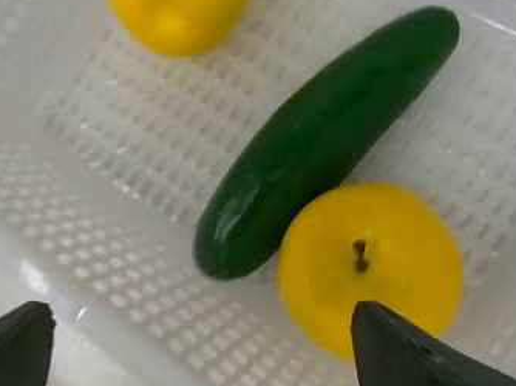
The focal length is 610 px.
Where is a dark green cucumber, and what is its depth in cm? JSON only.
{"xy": [320, 133], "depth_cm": 27.2}
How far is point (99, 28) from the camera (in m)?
0.362
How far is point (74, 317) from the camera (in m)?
0.242
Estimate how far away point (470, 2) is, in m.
0.309
